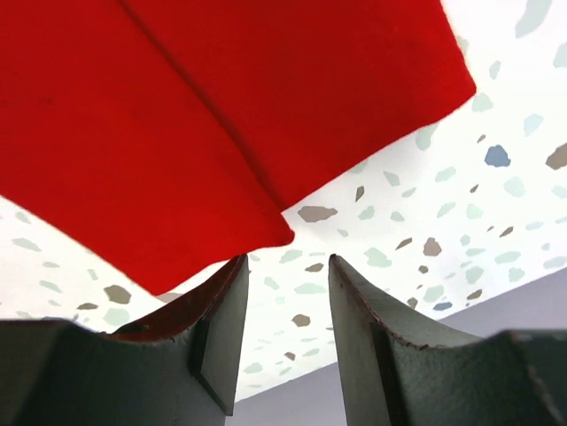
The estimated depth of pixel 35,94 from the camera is 14.0 cm.
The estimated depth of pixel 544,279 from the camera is 28.4 cm.
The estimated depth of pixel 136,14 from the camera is 12.6 cm.
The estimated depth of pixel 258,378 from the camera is 34.3 cm.
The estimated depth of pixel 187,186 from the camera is 17.8 cm.
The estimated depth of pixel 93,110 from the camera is 14.8 cm.
